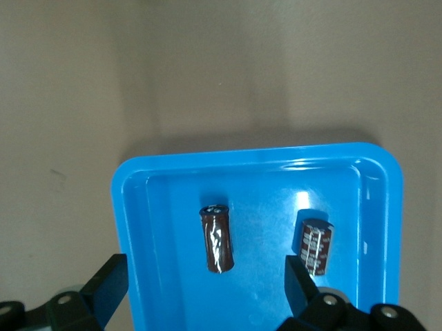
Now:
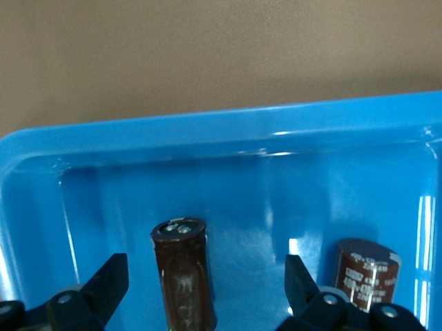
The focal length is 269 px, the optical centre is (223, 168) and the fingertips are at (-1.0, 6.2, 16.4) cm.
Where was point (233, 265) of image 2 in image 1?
[244, 232]
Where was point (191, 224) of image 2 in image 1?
[221, 208]
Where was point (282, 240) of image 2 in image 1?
[272, 219]
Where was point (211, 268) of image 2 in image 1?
[232, 233]
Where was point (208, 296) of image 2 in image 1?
[230, 249]
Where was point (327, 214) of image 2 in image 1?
[297, 204]
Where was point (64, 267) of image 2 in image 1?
[148, 229]
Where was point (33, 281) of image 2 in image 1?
[134, 236]
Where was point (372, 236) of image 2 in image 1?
[324, 217]
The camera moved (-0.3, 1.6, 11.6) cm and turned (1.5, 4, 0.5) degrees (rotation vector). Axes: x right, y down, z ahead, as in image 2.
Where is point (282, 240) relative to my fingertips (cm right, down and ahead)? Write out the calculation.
In image 1: (272, 219)
Lens distortion: small
Corrected for the turn = (272, 219) rotated by (-1.5, -4, -0.5) degrees = (253, 225)
Disparity in x = 253 - 282 = -29 px
Pixels from centre = 253 - 223 = 30 px
Depth = (focal length * move right - pixels from centre * move ahead) / disparity = (269 * (-0.3) - 30 * 11.6) / (-29) = (-80.7 - 348) / (-29) = -428.7 / (-29) = 14.8 cm
Right of the camera = (x - centre x) * depth / focal length = (282 - 223) * 14.8 / 269 = 3.2 cm
Down from the camera = (y - centre y) * depth / focal length = (240 - 168) * 14.8 / 269 = 4.0 cm
Offset = (right, down, depth) - fingertips = (3.2, 4.0, 14.8) - (-1.0, 6.2, 16.4) = (4.2, -2.2, -1.6) cm
Is that point where the fingertips would close? no
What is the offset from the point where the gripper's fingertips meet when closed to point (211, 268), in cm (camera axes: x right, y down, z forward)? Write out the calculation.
In image 1: (232, 233)
Lens distortion: small
Corrected for the turn = (232, 233) rotated by (-1.5, -4, -0.5) degrees = (214, 241)
Disparity in y = 241 - 268 = -27 px
Pixels from centre = 241 - 168 = 73 px
Depth = (focal length * move down - pixels from centre * move ahead) / disparity = (269 * 1.6 - 73 * 11.6) / (-27) = (430.4 - 846.8) / (-27) = -416.4 / (-27) = 15.4 cm
Right of the camera = (x - centre x) * depth / focal length = (211 - 223) * 15.4 / 269 = -0.7 cm
Down from the camera = (y - centre y) * depth / focal length = (268 - 168) * 15.4 / 269 = 5.7 cm
Offset = (right, down, depth) - fingertips = (-0.7, 5.7, 15.4) - (-1.0, 6.2, 16.4) = (0.3, -0.5, -1.0) cm
Is that point where the fingertips would close? yes
